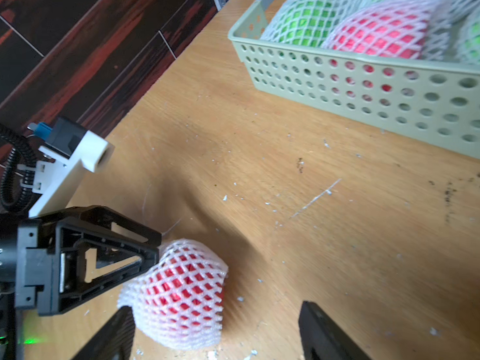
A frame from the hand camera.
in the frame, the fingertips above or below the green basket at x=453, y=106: below
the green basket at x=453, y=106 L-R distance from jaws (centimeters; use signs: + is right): 16.9
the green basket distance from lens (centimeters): 15.4
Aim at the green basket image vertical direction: up
